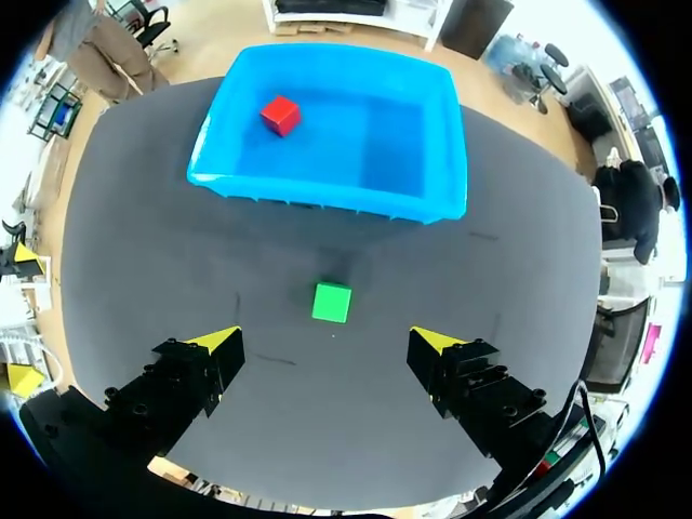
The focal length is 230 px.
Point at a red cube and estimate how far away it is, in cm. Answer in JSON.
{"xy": [282, 112], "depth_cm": 19.5}
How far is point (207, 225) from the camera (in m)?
0.22
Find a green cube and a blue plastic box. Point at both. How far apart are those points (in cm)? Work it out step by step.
Green cube: pixel (332, 297), depth ~ 19.0 cm
Blue plastic box: pixel (375, 145), depth ~ 22.4 cm
Gap in the image plane ~ 16.0 cm
Depth gap = 22.4 - 19.0 = 3.4 cm
Straight-line distance = sqrt(gap in the image plane**2 + depth gap**2) = sqrt(16.0**2 + 3.4**2) = 16.4 cm
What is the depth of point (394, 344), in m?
0.22
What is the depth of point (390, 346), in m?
0.22
